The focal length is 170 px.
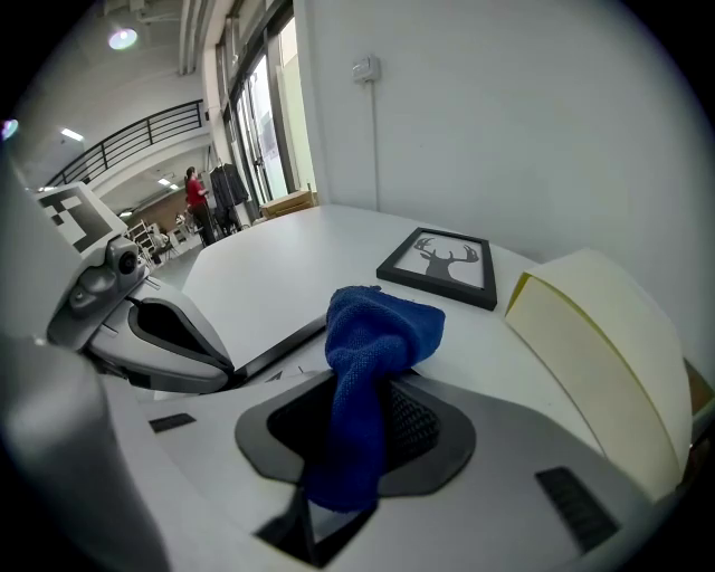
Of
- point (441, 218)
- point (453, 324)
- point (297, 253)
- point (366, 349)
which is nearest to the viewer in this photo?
point (366, 349)

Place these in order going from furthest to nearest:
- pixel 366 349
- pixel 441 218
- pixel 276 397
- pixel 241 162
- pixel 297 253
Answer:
1. pixel 241 162
2. pixel 441 218
3. pixel 297 253
4. pixel 366 349
5. pixel 276 397

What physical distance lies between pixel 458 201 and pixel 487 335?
15.91 inches

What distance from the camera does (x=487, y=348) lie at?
12.9cm

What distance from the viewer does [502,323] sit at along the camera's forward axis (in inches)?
5.76

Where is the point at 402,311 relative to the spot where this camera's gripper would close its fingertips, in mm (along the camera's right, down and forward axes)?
(38, -36, 4)

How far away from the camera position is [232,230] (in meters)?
3.13

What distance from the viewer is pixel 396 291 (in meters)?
0.21

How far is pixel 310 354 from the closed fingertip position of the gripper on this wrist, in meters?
0.04

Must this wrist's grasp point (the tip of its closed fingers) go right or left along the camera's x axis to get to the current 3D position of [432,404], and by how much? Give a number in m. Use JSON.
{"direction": "right", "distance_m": 0.037}

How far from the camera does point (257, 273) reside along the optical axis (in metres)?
0.28

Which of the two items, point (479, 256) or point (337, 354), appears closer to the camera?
point (337, 354)

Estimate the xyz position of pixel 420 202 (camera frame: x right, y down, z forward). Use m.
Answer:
(0.199, -0.260, 0.482)

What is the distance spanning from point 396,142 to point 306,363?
61.5cm

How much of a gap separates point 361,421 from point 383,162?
0.65m

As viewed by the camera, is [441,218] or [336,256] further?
[441,218]

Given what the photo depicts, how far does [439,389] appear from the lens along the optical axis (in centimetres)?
6.8

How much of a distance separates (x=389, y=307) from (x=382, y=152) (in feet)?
1.96

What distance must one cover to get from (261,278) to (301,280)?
8.1cm

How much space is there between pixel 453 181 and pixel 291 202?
2.492 feet

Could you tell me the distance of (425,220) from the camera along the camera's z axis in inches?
19.62

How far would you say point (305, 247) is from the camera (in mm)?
349

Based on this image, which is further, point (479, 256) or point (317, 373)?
point (479, 256)

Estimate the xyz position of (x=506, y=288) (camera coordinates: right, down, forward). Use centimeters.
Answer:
(20.5, 0.5, 18.8)

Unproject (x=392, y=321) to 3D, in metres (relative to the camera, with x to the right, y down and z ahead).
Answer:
(0.022, 0.022, 0.103)

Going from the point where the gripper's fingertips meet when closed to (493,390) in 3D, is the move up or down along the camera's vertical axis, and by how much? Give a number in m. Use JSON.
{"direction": "down", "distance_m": 0.030}

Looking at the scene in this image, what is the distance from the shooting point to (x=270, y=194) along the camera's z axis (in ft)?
6.62
